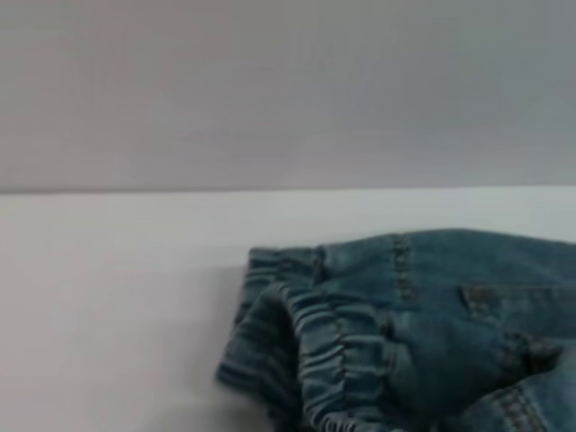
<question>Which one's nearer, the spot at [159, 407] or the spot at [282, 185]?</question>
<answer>The spot at [159, 407], I think.</answer>
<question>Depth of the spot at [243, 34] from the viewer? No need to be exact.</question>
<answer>Maybe 286 mm.</answer>
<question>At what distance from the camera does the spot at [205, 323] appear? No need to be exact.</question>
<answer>I'd say 272 mm.</answer>
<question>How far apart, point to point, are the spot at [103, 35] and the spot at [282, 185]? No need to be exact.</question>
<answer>The distance is about 143 mm.</answer>
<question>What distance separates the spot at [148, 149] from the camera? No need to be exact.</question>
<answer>The depth is 330 mm.</answer>
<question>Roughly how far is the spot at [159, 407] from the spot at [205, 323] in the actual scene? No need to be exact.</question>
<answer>The distance is about 46 mm.</answer>
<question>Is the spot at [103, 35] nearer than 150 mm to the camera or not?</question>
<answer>No.</answer>
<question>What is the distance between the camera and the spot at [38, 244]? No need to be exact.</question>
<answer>The depth is 297 mm.</answer>
